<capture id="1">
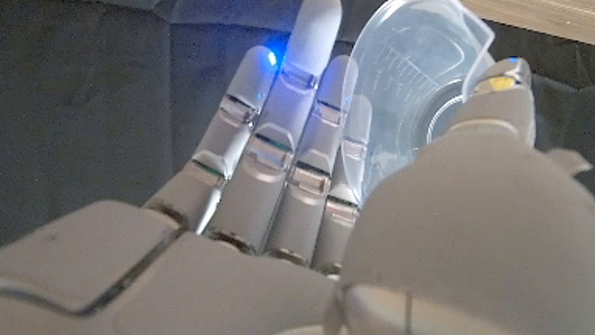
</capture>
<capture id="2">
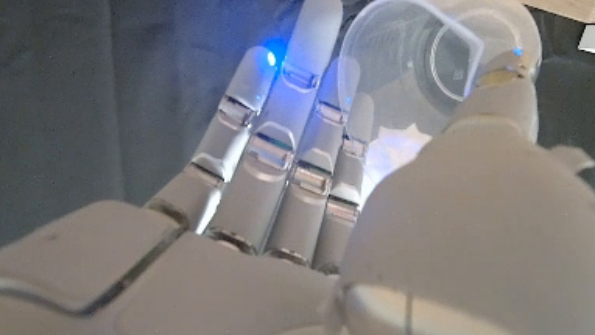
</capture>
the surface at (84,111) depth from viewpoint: 560 mm.
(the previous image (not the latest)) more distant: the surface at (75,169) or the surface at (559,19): The surface at (75,169).
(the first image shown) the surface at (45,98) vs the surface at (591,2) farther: The surface at (45,98).
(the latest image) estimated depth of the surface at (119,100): 562 mm.
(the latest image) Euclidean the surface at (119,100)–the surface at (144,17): 124 mm.
